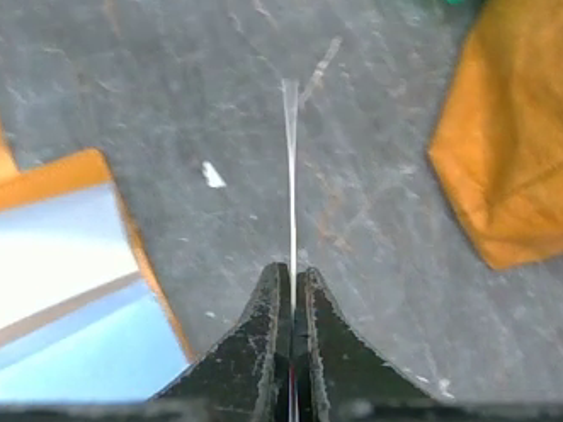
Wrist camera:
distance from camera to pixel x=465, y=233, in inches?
About 18.2 inches from the camera.

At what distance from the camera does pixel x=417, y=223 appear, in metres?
Somewhere near 0.447 metres.

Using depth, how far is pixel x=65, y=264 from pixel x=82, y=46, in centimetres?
That's roughly 12.5 centimetres.

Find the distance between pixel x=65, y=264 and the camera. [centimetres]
It's about 34.1 centimetres away.

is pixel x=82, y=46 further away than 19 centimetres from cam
Yes.

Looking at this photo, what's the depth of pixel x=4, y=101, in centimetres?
35.4 centimetres.

